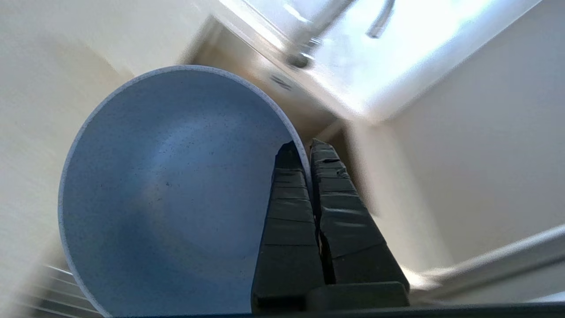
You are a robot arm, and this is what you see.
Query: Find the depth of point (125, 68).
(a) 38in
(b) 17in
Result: (b) 17in
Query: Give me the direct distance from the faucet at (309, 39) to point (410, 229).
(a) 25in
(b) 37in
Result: (a) 25in
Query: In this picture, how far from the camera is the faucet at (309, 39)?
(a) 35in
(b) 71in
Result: (a) 35in
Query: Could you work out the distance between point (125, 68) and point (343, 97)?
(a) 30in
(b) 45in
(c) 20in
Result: (a) 30in
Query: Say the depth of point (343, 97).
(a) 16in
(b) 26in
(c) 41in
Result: (c) 41in
